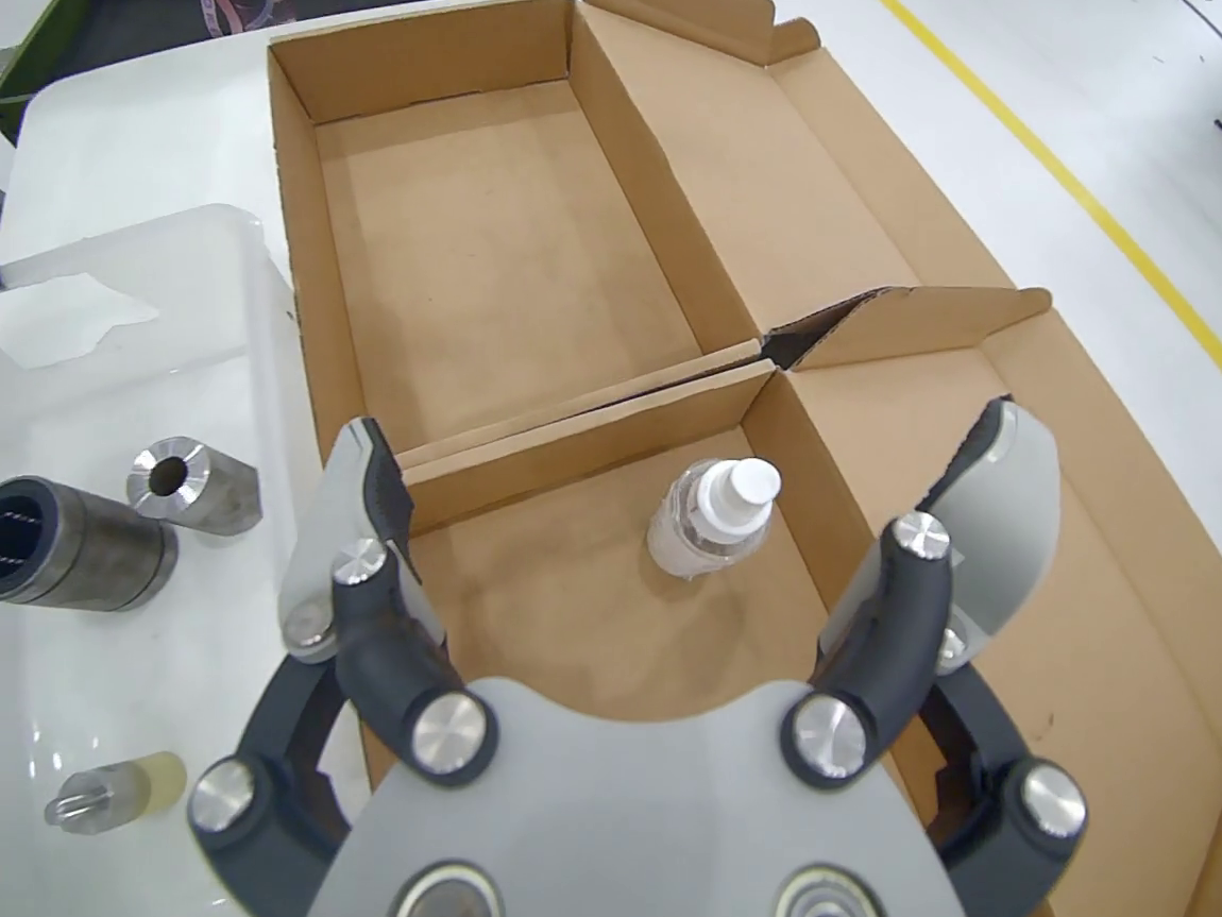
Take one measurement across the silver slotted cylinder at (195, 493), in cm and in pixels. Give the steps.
Real span ≈ 3.8 cm
Edge pixels: (186, 526), (208, 446)
Apparent span = √((208 − 186)² + (526 − 446)²) = 83 px
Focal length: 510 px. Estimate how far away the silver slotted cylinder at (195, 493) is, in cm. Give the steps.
Depth = focal length × real span / apparent span = 510 × 3.8 / 83 = 23.3 cm
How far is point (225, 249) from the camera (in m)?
0.239
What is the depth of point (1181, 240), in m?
1.454
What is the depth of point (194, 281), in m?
0.246
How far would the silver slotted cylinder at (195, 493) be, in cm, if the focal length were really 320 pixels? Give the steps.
Depth = focal length × real span / apparent span = 320 × 3.8 / 83 = 14.7 cm
